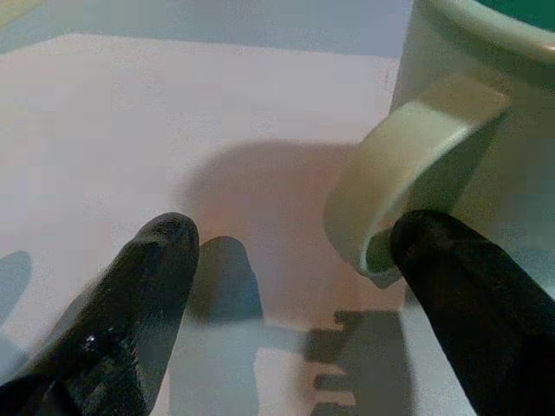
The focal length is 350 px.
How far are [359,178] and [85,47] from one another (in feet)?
0.77

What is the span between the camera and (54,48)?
0.750 feet

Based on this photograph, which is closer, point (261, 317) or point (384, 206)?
point (384, 206)

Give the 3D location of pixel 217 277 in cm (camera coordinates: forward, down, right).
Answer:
(11.5, 2.4, -1.9)

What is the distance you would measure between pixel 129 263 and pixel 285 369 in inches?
2.09

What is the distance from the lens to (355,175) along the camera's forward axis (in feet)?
0.24

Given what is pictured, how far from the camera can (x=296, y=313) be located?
10.6 cm

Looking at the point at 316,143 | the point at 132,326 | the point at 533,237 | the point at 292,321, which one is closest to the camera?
the point at 132,326

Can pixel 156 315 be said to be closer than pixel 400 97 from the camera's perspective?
Yes

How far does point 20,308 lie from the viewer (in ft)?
0.36

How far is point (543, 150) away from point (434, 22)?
0.03 metres

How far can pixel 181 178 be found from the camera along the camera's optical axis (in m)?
0.14

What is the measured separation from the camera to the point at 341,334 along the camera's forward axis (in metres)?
0.10

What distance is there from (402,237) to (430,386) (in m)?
0.04

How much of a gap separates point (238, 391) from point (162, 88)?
0.16 m

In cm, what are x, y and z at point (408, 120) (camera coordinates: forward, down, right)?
(7.1, -1.7, 2.6)

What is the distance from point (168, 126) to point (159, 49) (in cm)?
8.6

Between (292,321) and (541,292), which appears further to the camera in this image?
(292,321)

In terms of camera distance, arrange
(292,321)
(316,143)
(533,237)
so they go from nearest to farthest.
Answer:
(533,237) < (292,321) < (316,143)

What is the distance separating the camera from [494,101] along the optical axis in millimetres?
64

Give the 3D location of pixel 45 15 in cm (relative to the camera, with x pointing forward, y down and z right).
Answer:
(26.6, -14.4, -17.5)

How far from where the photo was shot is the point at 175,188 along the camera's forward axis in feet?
0.46

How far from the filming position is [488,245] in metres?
0.08
